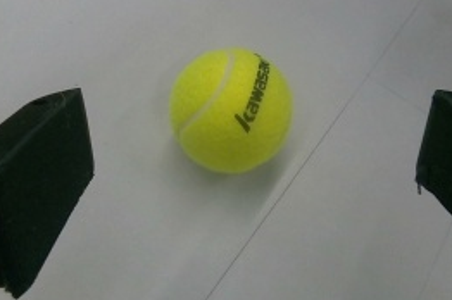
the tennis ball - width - 6.1 cm
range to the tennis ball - 17.5 cm
